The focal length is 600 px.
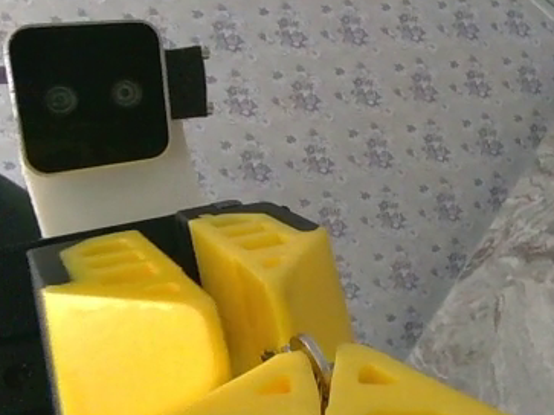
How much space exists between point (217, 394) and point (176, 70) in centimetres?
11.1

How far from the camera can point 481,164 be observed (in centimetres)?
83.0

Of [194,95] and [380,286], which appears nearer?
[194,95]

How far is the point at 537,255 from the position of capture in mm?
639

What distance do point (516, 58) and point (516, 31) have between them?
40mm

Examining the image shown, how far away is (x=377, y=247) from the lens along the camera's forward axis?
80.7 cm

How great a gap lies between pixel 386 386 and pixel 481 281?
2.205 ft

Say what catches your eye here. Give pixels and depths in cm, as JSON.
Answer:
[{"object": "key", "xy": [312, 351], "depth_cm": 9.2}]

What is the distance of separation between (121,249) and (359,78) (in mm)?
697

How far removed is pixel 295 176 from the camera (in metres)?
0.78

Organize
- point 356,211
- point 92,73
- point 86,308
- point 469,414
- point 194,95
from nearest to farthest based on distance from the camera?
point 469,414 → point 86,308 → point 92,73 → point 194,95 → point 356,211

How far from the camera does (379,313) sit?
2.666ft

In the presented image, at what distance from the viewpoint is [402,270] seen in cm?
81.5

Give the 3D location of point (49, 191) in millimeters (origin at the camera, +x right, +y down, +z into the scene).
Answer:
(-57, -4, 154)

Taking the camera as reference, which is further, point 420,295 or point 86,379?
point 420,295

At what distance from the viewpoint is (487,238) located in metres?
0.75

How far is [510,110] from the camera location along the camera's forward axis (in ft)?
2.74

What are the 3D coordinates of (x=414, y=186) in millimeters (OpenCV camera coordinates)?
(189, -29, 812)
